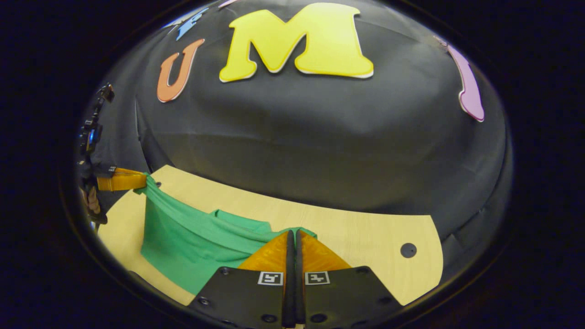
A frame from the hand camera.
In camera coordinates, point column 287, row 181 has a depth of 377 mm.
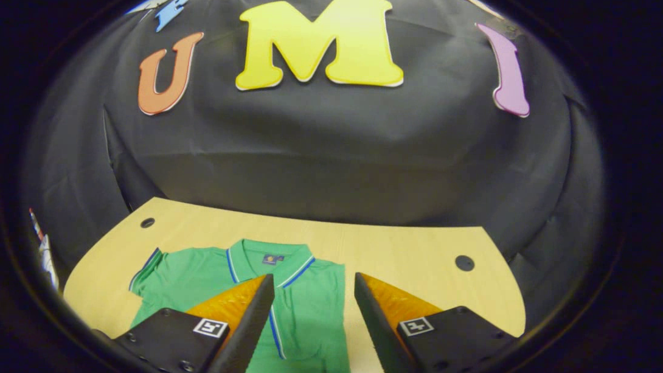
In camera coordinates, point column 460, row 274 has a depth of 302 mm.
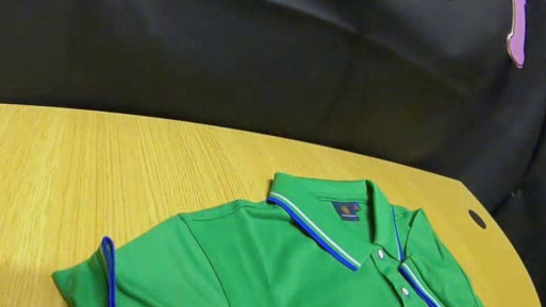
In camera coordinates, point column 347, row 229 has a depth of 288 mm.
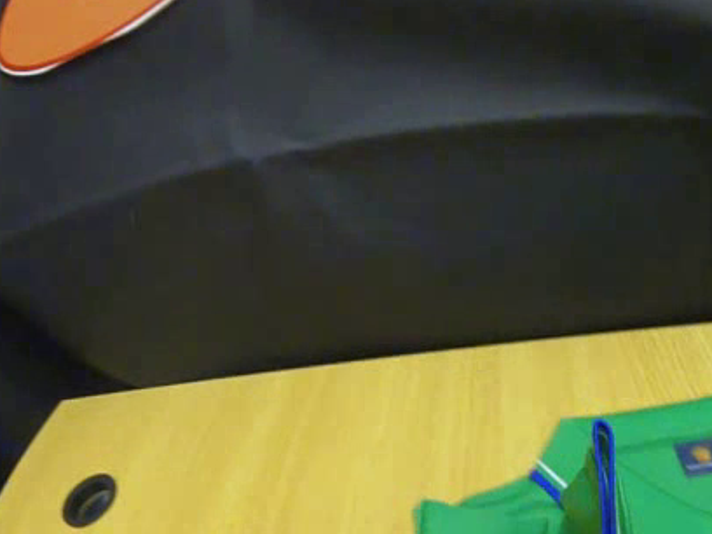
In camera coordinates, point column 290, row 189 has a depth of 385 mm.
